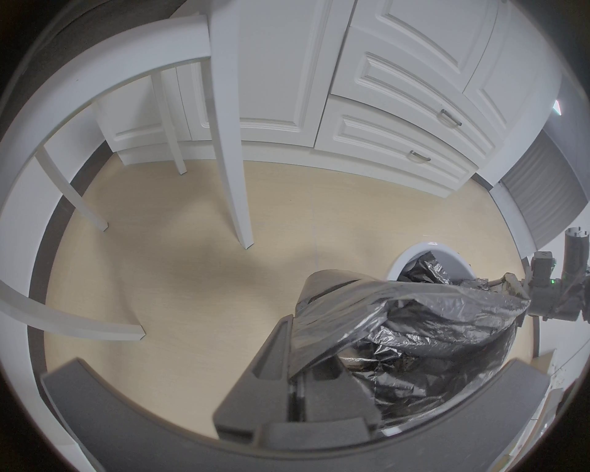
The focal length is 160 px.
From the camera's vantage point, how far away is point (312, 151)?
1.633ft

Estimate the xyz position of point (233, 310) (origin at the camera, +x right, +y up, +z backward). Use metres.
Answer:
(-0.129, -0.153, -0.302)

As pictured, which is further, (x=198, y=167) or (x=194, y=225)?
(x=198, y=167)

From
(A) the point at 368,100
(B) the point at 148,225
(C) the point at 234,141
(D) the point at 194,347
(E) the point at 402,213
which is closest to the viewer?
(C) the point at 234,141

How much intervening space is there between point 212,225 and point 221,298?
190 mm

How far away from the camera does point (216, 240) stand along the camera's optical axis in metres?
0.37

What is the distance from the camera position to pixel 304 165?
0.55 meters

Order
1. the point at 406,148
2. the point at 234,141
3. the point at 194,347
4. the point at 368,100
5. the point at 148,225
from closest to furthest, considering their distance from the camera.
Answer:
the point at 234,141
the point at 194,347
the point at 368,100
the point at 148,225
the point at 406,148

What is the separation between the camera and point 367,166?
53.9 centimetres

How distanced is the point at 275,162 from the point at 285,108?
0.20 metres

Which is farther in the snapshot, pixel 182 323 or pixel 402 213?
pixel 402 213

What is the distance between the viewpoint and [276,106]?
355 mm

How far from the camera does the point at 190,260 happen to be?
13.21 inches

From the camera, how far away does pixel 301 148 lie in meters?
0.49

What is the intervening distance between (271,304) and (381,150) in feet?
1.91

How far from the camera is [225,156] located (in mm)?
160

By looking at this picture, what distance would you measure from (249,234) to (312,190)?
0.884ft

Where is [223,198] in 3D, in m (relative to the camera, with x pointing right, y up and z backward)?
(-0.208, 0.110, -0.434)

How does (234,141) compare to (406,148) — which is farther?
(406,148)

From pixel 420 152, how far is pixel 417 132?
0.310ft

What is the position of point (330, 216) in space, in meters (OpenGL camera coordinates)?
(0.103, 0.061, -0.461)

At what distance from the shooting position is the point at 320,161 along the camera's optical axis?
537mm

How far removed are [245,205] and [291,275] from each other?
0.19 m
